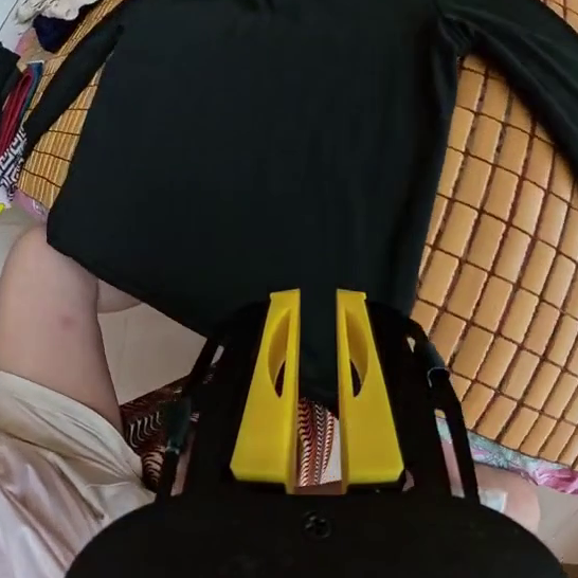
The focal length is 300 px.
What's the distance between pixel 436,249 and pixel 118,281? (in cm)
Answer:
33.1 centimeters.
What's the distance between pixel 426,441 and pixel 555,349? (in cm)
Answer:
21.7 centimeters.
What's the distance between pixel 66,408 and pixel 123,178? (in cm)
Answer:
30.4 centimeters.
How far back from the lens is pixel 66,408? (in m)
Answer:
0.320 meters.
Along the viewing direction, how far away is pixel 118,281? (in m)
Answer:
0.316 meters.
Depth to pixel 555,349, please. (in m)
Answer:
0.177 meters.
